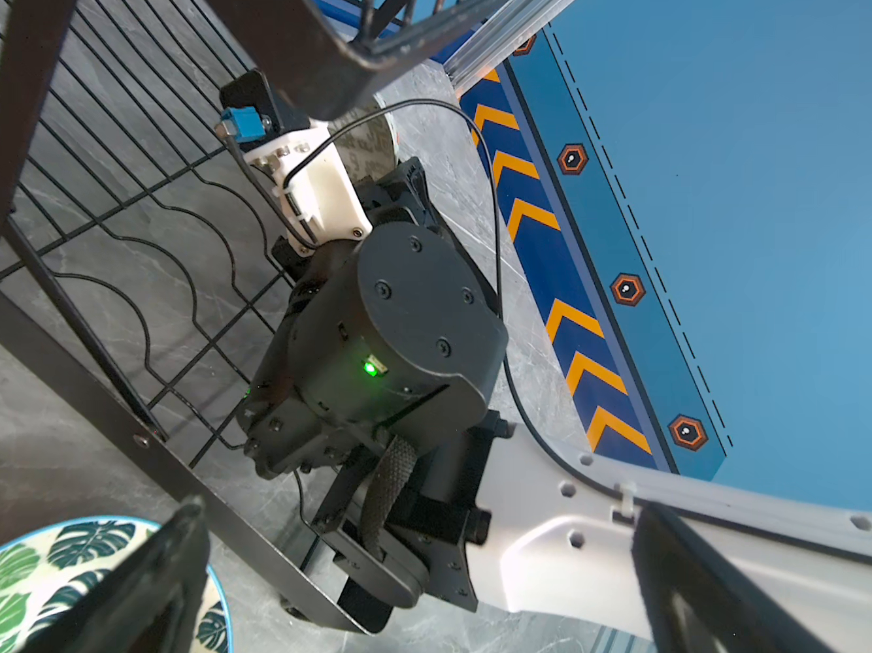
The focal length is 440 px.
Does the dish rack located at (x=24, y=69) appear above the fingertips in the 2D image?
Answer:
yes
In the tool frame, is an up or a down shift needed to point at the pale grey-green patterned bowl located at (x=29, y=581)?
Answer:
down
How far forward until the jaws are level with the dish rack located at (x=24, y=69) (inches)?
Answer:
2.0 in
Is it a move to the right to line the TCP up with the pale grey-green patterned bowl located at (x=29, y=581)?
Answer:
no
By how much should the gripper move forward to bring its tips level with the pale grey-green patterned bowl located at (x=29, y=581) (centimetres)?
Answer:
4.8 cm
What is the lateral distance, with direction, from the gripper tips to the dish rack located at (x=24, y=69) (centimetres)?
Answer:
9.4 cm to the left
